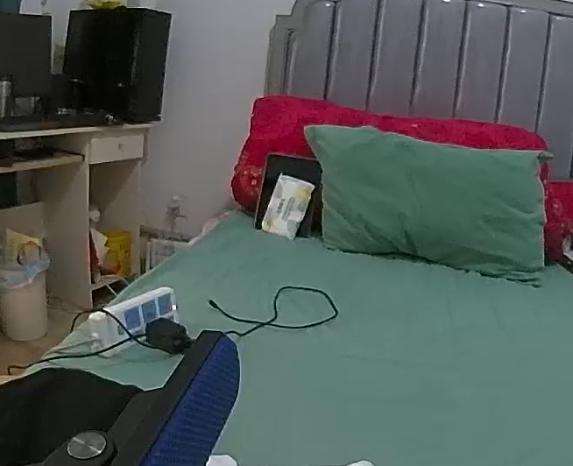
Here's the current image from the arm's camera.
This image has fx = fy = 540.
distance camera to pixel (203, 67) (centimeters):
213
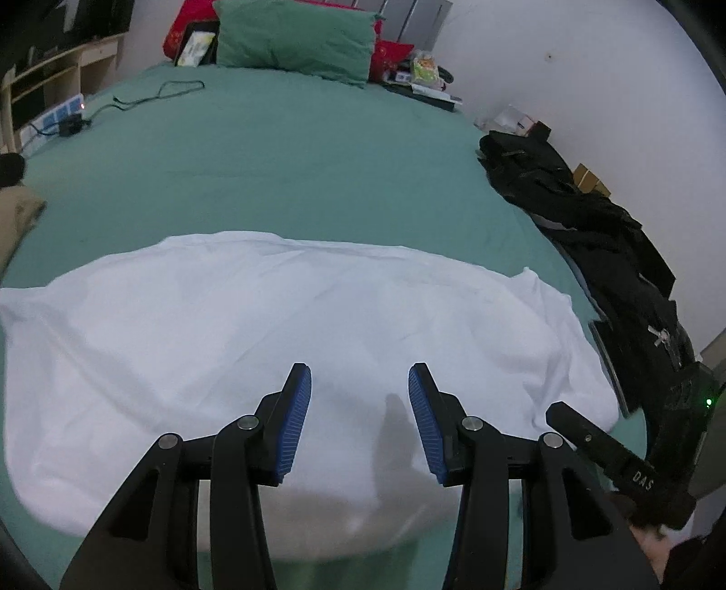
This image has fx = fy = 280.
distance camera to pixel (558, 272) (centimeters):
36
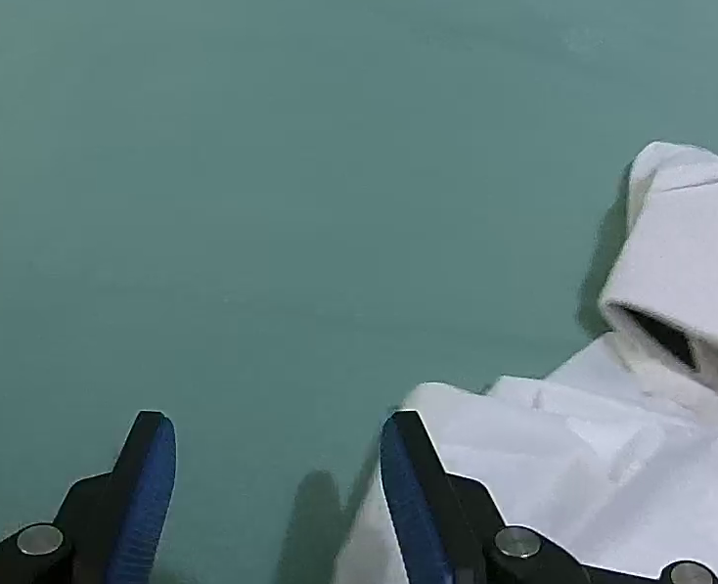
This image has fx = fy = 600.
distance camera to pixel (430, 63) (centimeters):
27
